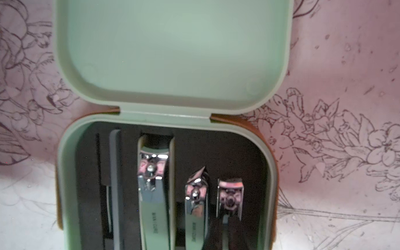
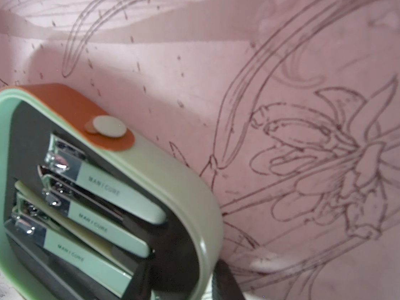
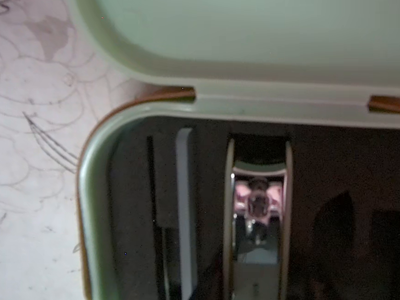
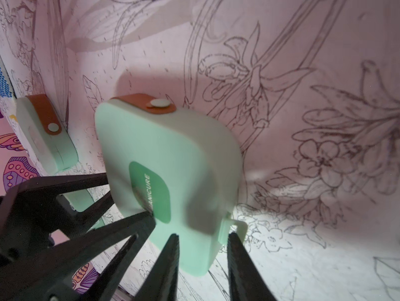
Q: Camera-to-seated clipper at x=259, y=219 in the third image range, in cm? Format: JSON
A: {"estimate_cm": 8.4}
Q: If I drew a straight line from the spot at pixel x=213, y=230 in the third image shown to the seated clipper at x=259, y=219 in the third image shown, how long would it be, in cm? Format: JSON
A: {"estimate_cm": 1.6}
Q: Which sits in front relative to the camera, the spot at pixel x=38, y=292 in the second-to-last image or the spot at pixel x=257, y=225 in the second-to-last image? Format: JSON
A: {"estimate": "spot at pixel x=257, y=225 in the second-to-last image"}
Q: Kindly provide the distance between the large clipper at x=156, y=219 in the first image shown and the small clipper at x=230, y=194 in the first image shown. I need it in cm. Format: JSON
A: {"estimate_cm": 4.2}
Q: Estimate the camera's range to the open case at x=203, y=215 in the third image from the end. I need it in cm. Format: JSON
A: {"estimate_cm": 8.1}
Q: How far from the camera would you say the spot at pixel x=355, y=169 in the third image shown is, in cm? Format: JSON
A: {"estimate_cm": 7.9}
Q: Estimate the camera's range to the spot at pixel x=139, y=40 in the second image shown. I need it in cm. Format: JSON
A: {"estimate_cm": 8.3}
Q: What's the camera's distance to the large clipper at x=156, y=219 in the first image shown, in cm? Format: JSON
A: {"estimate_cm": 10.9}
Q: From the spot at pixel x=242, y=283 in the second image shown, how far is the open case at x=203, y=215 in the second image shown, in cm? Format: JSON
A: {"estimate_cm": 3.5}
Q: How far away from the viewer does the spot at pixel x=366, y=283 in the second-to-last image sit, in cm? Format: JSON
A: {"estimate_cm": 9.0}
